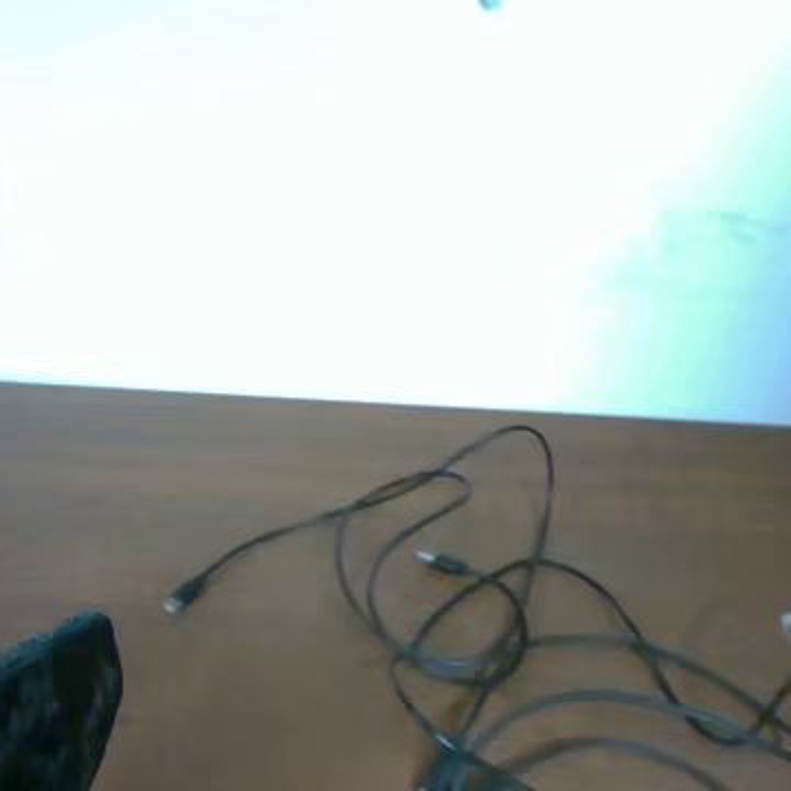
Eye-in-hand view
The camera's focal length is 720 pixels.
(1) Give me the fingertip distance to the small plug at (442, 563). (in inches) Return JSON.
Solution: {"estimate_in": 15.4}
